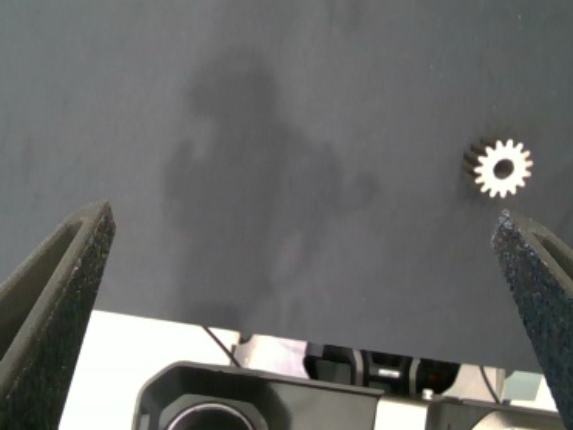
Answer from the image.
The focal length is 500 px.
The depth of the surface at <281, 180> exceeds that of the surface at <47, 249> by 28.8 cm.
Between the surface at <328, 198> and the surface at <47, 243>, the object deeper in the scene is the surface at <328, 198>.
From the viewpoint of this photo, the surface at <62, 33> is 34.6 cm away.
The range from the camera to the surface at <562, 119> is 38.4 cm.
